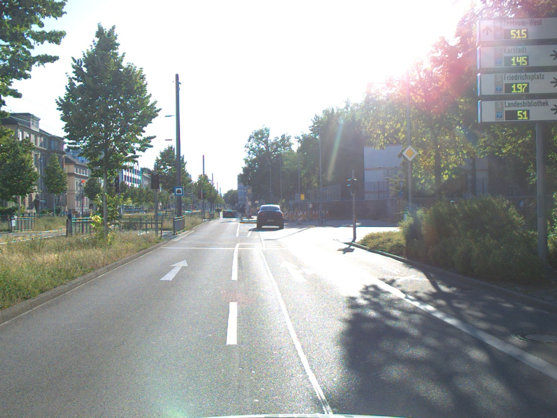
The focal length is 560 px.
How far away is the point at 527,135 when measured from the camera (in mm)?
15498

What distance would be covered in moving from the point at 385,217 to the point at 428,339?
5011 cm

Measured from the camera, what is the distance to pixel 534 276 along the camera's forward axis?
11.1 m

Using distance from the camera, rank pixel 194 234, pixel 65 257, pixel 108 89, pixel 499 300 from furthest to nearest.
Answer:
pixel 194 234
pixel 108 89
pixel 65 257
pixel 499 300

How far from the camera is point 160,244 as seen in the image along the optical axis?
22395 millimetres

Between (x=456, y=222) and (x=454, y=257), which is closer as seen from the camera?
(x=454, y=257)

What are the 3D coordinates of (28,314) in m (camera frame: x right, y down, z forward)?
(-3.60, 1.44, 8.10)

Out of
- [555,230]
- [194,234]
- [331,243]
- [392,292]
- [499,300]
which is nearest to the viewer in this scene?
[499,300]

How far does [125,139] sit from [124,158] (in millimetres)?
1042

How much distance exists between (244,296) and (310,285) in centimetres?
204

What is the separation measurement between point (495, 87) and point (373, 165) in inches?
2375

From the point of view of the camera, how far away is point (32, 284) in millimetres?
9519

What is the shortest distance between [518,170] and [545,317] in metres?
44.1

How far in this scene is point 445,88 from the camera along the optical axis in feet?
75.5

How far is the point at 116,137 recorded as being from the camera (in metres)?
19.0

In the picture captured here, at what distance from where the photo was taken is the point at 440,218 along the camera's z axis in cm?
1588

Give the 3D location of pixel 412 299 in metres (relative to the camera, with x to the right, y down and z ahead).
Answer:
(2.33, 1.50, 9.82)

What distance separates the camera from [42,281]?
9.72 metres

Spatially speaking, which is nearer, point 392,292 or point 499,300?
point 499,300

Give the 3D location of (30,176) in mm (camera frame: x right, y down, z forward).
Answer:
(-19965, -2505, 45236)

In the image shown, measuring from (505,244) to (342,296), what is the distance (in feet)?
13.3

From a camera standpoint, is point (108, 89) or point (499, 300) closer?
point (499, 300)

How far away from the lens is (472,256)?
1268 centimetres
